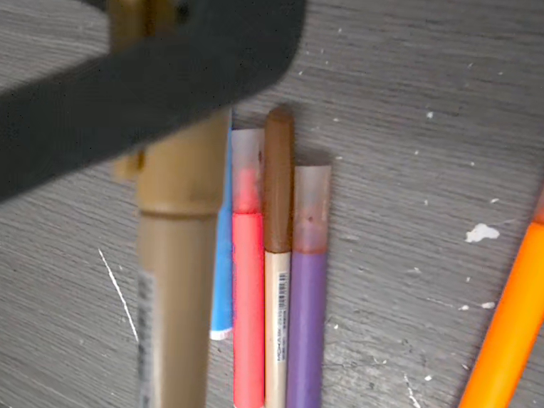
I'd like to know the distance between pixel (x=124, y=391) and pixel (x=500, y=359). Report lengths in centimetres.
18.8 centimetres.

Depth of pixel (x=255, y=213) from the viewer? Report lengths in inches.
8.8 inches.

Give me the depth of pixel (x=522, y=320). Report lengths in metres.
0.206 metres.

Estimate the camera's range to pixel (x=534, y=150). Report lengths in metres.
0.213 metres.

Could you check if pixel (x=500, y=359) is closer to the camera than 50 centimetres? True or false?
True.

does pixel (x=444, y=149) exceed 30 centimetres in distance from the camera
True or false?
False.

